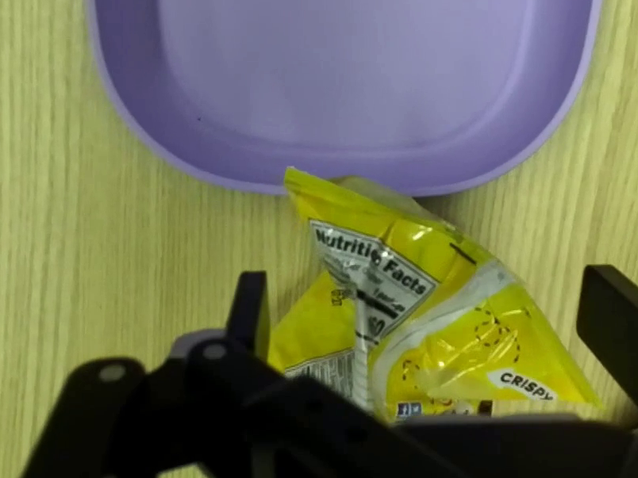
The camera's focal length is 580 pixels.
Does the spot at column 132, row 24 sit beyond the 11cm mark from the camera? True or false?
true
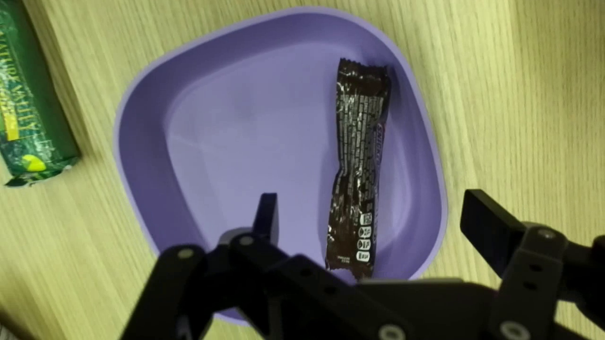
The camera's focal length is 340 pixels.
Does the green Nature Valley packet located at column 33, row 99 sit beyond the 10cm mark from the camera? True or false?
true
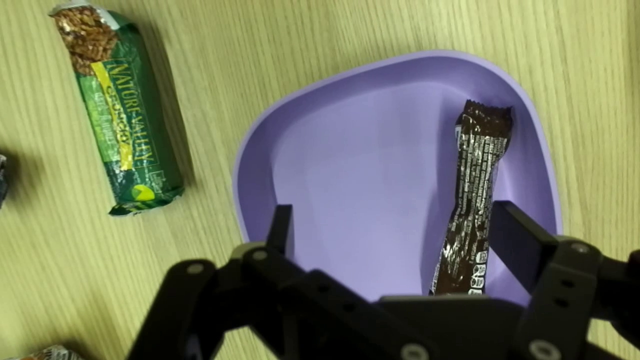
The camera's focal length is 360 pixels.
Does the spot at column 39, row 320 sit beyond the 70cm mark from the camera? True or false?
false
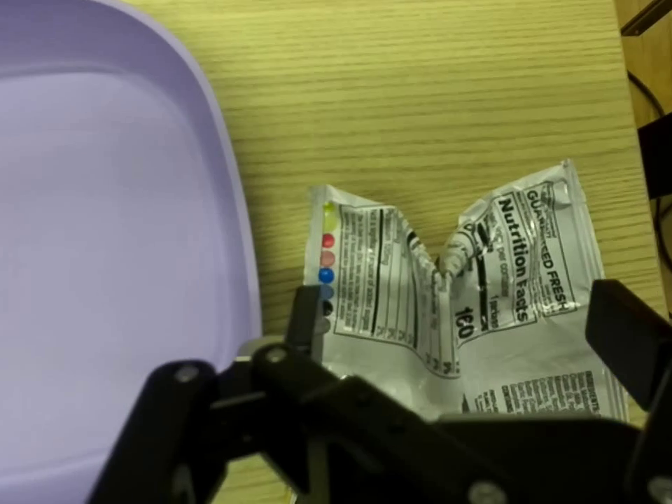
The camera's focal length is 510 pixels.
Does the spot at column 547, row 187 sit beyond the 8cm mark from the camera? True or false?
true
